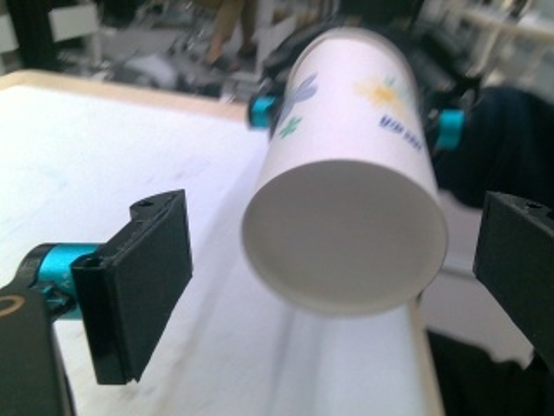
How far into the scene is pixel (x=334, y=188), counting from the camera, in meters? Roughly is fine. The z-distance from the camera to pixel (x=334, y=188) is 0.10 meters.
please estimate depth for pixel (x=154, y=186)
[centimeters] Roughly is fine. The distance from the camera to pixel (x=154, y=186) is 37 centimeters.
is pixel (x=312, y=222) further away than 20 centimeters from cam No
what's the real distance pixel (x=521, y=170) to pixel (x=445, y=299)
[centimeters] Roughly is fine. Measured in 3D, the distance from pixel (x=521, y=170) to pixel (x=445, y=299) is 79 centimeters.
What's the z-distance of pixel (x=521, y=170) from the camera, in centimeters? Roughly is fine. In this image, the depth of pixel (x=521, y=170) is roughly 28 centimeters.
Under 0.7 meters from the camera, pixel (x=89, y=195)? Yes
